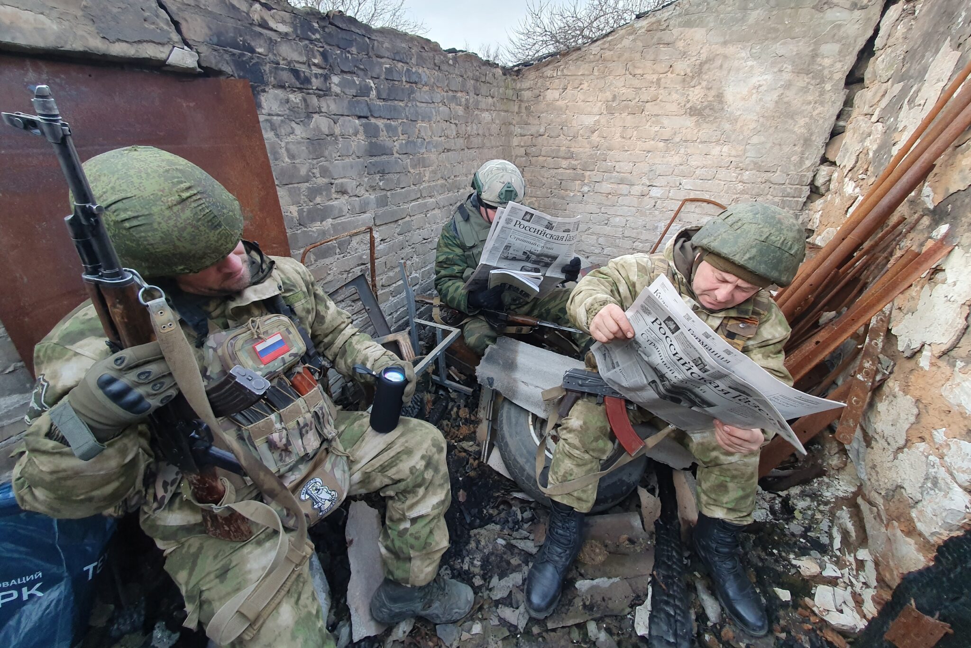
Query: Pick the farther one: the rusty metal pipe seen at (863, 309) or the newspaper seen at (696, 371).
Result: The rusty metal pipe.
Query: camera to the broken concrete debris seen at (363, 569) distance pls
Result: 51.5 inches.
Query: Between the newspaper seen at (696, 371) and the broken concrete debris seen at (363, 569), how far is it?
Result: 40.4 inches.
